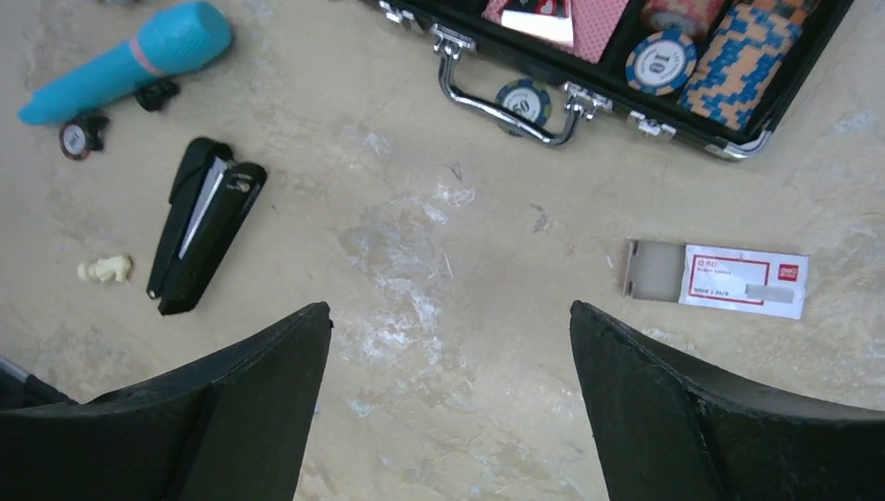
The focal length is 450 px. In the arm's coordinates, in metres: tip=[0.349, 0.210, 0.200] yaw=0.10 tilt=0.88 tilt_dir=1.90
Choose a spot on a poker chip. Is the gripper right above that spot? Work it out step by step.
Poker chip: at (662, 60)
Where the gripper would land: (517, 302)
Error right in the image ~ 0.094 m
Error up in the image ~ 0.149 m
Image right, in the arm's axes = (cos(yaw), sin(yaw)) = (cos(0.10), sin(0.10)) = (0.995, 0.100)
Image up, in the arm's axes = (-sin(yaw), cos(yaw)) = (-0.100, 0.995)
Move = error right * image right + error up * image up = 0.094 * (0.995, 0.100) + 0.149 * (-0.100, 0.995) = (0.079, 0.158) m
New position = tip + move = (0.349, 0.210) + (0.079, 0.158) = (0.428, 0.368) m
Length of the move = sqrt(0.079**2 + 0.158**2) = 0.177 m
Lined up (within 0.02 m)? 0.177 >= 0.02, so no
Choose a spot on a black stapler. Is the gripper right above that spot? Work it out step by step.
Black stapler: at (216, 187)
Where the gripper would land: (517, 302)
Error right in the image ~ -0.232 m
Error up in the image ~ 0.090 m
Image right, in the arm's axes = (cos(yaw), sin(yaw)) = (cos(0.10), sin(0.10)) = (0.995, 0.100)
Image up, in the arm's axes = (-sin(yaw), cos(yaw)) = (-0.100, 0.995)
Move = error right * image right + error up * image up = -0.232 * (0.995, 0.100) + 0.090 * (-0.100, 0.995) = (-0.240, 0.066) m
New position = tip + move = (0.349, 0.210) + (-0.240, 0.066) = (0.109, 0.276) m
Length of the move = sqrt((-0.240)**2 + 0.066**2) = 0.249 m
Lined up (within 0.02 m)? 0.249 >= 0.02, so no
